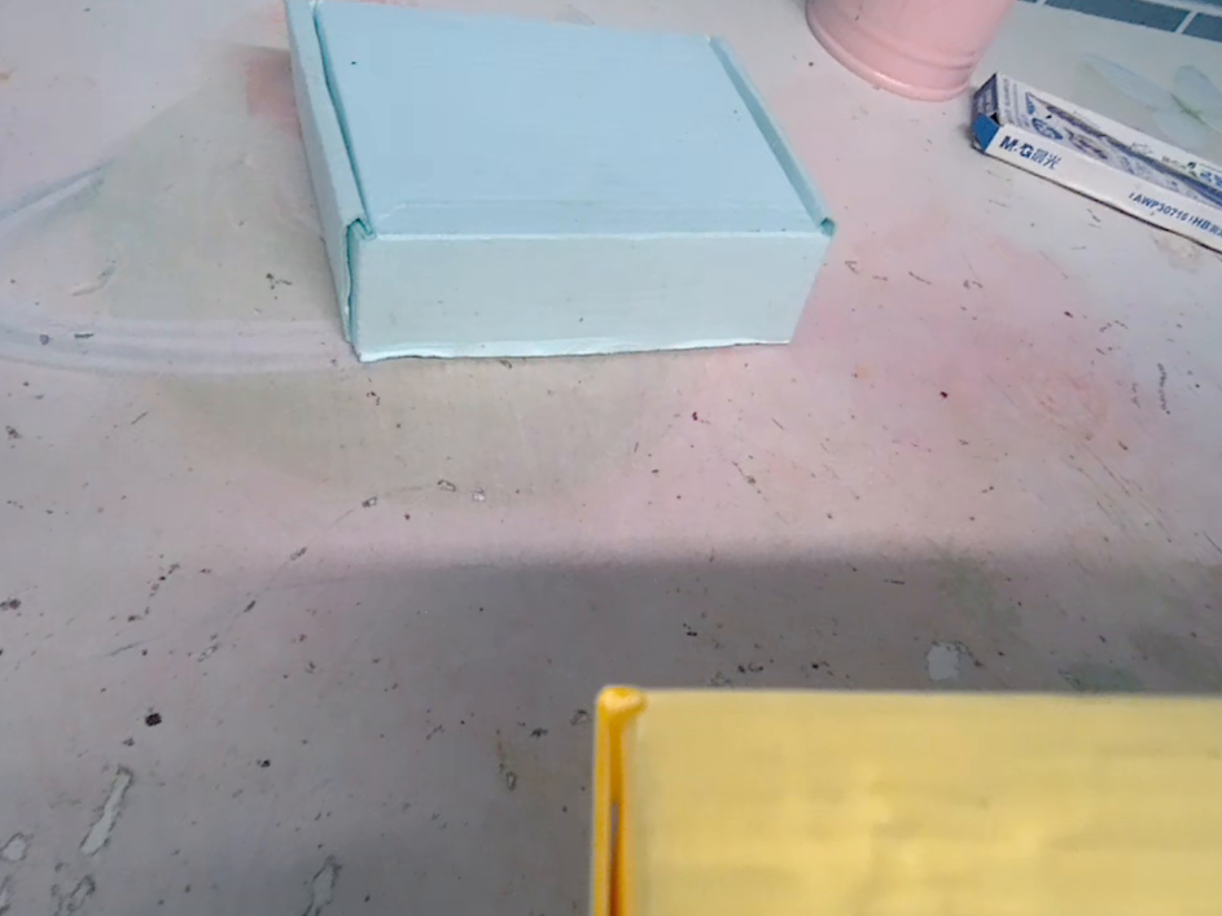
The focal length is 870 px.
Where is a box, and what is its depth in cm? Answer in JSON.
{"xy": [566, 193], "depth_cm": 25.7}
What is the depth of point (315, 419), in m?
0.24
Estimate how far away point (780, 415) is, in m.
0.29
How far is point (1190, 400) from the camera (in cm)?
36.0
